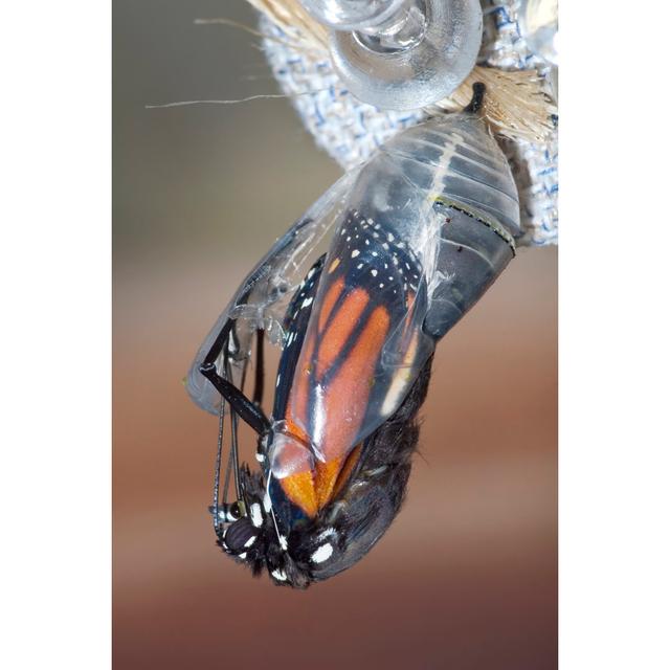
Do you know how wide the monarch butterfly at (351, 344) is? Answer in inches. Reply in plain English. For the monarch butterfly at (351, 344), the width is 0.6 in.
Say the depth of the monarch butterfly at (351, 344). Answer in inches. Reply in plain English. The estimated depth of the monarch butterfly at (351, 344) from the camera is 4.6 in.
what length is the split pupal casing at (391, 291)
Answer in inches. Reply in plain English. The actual length of the split pupal casing at (391, 291) is close to 1.2 in.
